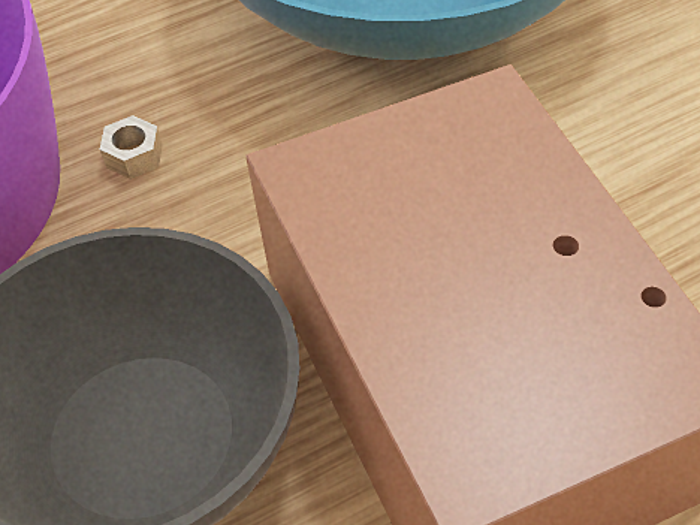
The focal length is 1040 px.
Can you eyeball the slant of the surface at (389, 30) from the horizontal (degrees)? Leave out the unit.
73
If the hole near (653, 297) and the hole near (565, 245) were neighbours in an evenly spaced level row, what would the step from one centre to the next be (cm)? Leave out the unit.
2.8
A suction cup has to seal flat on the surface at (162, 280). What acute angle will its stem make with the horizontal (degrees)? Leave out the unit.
26
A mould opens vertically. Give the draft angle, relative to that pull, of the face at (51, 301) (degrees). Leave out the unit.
22
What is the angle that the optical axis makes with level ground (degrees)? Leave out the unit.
53
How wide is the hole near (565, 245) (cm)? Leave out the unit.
0.7
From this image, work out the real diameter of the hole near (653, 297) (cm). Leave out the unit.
0.7
